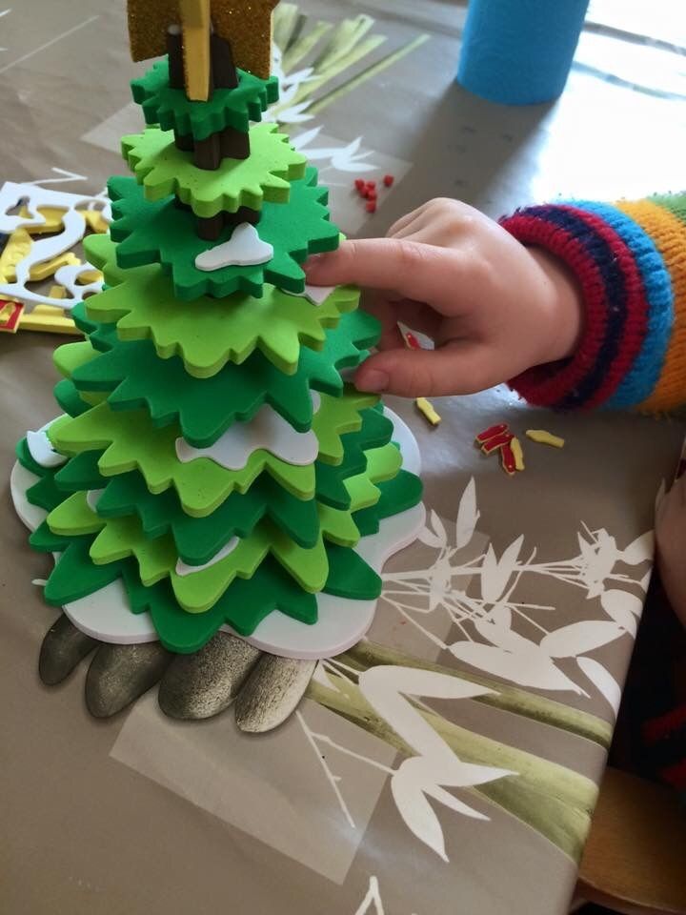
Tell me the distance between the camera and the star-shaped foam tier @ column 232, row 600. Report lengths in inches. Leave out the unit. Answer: 17.5
